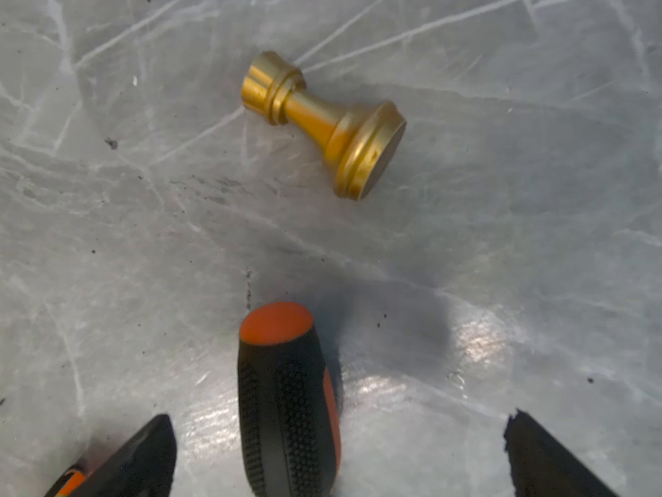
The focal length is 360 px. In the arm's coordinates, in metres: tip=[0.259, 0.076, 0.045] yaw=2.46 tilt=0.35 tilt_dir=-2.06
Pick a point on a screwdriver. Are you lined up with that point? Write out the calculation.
Screwdriver: at (285, 416)
Going straight down, the gripper lands at: (342, 396)
Error right in the image: about -0.015 m
Error up in the image: about -0.001 m
Image right, in the arm's axes = (cos(yaw), sin(yaw)) = (cos(2.46), sin(2.46)) = (-0.777, 0.630)
Image up, in the arm's axes = (-sin(yaw), cos(yaw)) = (-0.630, -0.777)
Move = error right * image right + error up * image up = -0.015 * (-0.777, 0.630) + (-0.001) * (-0.630, -0.777) = (0.012, -0.009) m
New position = tip + move = (0.259, 0.076) + (0.012, -0.009) = (0.271, 0.067) m
Distance to move = sqrt(0.012^2 + (-0.009)^2) = 0.015 m
Lined up (within 0.02 m)? 0.015 < 0.02, so yes
